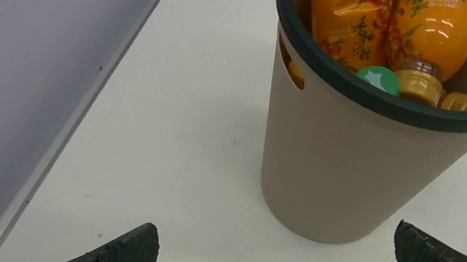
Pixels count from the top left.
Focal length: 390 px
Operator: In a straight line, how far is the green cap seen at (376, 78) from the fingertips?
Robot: ~137 mm
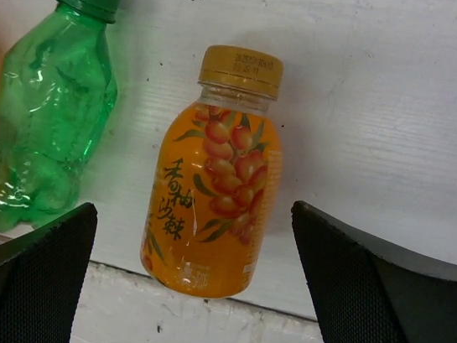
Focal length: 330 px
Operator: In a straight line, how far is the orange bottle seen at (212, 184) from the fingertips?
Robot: ~14 mm
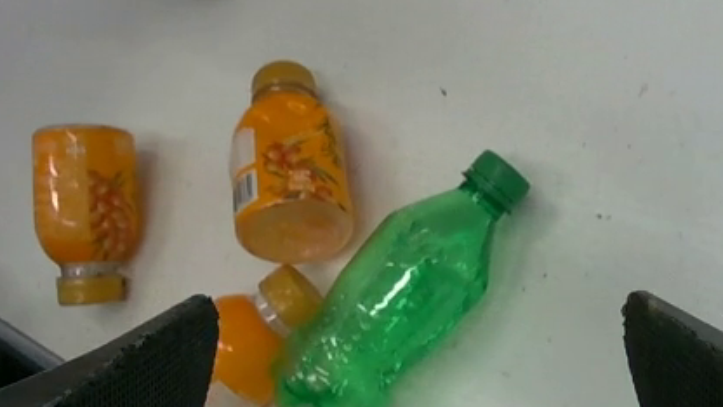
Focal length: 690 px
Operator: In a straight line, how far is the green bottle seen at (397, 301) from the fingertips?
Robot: ~174 mm
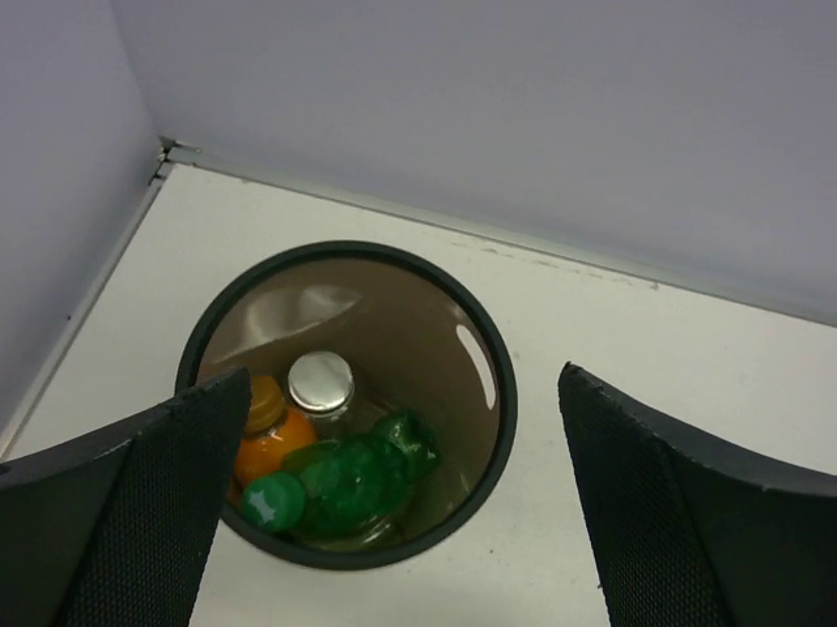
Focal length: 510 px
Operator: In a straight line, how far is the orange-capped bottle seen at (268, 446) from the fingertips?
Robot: ~238 mm
